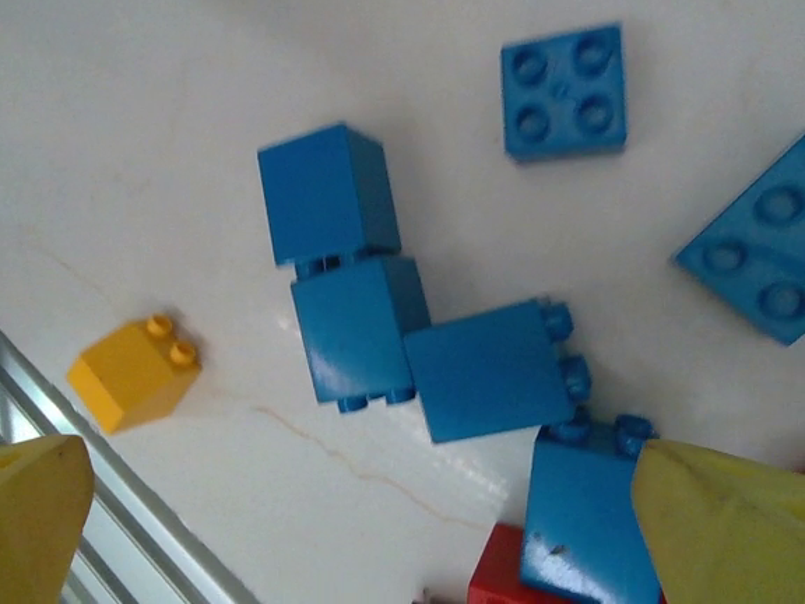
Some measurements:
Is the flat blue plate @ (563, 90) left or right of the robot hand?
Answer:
I'd say right.
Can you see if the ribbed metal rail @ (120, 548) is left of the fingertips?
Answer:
yes
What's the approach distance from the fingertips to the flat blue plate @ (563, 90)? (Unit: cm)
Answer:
Roughly 8.6 centimeters ahead of the tips.
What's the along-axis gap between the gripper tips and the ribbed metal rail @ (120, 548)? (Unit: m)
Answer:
Approx. 0.091 meters.
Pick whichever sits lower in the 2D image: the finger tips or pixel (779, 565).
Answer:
Pixel (779, 565) is lower in the 2D image.
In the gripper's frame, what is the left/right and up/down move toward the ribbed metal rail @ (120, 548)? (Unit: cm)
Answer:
The gripper should go 10.7 centimeters to the left and 14.9 centimeters down.
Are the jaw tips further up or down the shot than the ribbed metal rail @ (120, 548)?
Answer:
The jaw tips are further up in the shot.
